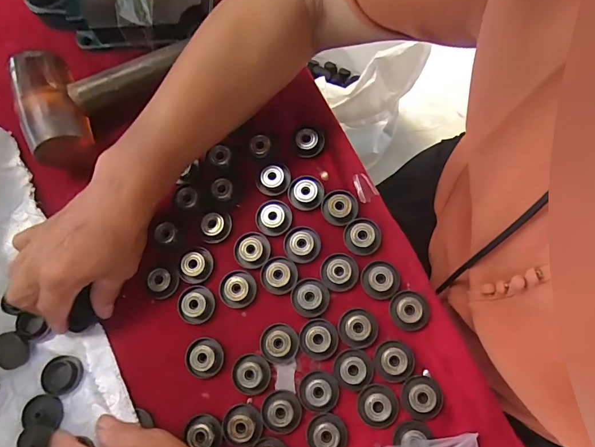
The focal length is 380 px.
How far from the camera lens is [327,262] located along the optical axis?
0.336m

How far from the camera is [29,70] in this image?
0.357 m

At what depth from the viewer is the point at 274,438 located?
0.309 m

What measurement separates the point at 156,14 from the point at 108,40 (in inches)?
2.39

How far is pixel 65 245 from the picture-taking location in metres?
0.284

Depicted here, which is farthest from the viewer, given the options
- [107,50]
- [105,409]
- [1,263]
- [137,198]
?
[107,50]

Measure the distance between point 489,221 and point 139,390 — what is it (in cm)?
32.5

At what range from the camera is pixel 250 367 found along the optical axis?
0.316 meters

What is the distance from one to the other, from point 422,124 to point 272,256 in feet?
3.110

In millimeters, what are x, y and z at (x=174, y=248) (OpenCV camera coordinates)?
(-112, 23, 352)

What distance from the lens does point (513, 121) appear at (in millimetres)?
243

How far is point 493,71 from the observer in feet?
0.766

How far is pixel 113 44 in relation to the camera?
40.8 cm

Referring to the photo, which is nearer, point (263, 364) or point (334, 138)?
point (263, 364)

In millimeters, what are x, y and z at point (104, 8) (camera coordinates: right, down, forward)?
(-190, -210, 387)

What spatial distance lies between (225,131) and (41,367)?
264 millimetres

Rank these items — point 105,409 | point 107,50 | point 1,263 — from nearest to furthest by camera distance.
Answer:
point 105,409 → point 1,263 → point 107,50

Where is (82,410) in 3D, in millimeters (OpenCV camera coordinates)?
(-183, 159, 327)

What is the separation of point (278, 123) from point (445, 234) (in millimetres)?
207

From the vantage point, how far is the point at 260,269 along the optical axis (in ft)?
1.126

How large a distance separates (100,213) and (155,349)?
0.432ft

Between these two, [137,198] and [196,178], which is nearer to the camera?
[137,198]

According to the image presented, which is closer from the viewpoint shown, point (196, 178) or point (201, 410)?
point (201, 410)
